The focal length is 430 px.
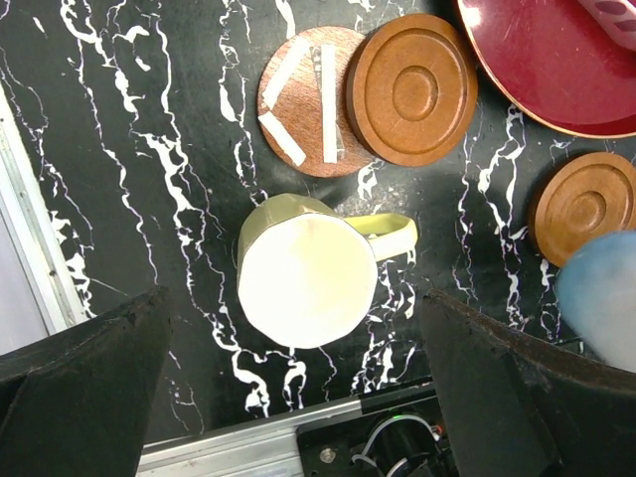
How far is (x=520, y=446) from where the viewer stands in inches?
3.22

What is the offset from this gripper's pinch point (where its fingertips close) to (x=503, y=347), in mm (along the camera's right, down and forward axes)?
(47, 4, -58)

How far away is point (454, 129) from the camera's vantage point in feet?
1.129

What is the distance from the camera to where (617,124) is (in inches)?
14.82

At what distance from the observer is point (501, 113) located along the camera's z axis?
1.194 ft

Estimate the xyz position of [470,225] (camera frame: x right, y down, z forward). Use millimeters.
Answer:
(136, -12, 388)

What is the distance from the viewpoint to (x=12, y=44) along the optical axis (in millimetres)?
281

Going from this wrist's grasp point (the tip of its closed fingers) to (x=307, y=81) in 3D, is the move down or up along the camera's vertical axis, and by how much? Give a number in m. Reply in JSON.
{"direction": "up", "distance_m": 0.134}

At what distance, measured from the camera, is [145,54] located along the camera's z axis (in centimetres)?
29.9

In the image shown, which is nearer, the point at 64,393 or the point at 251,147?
the point at 64,393

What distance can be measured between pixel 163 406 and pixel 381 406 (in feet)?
0.682

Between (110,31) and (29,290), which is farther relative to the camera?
(29,290)

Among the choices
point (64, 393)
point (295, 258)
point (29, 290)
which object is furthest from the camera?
point (29, 290)

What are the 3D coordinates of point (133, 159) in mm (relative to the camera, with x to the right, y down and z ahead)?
(-138, -59, 317)

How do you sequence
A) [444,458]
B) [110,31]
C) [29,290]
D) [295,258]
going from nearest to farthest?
[295,258] → [110,31] → [444,458] → [29,290]

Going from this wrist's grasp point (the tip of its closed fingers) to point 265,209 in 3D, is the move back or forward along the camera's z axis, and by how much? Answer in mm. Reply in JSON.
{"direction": "forward", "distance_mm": 137}

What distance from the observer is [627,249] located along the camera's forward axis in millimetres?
274

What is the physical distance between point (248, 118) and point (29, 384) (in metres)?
0.281

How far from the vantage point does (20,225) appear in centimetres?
32.7

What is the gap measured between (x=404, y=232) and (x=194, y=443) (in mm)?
293

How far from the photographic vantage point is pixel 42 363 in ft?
0.255

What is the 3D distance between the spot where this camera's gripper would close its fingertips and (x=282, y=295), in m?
0.102

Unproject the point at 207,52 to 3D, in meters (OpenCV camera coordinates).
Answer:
(-0.080, -0.134, 0.306)

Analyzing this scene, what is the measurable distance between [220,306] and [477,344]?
291mm

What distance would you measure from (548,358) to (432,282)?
31.9 centimetres

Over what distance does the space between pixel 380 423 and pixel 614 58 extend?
38.5 cm

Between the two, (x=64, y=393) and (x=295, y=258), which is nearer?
(x=64, y=393)
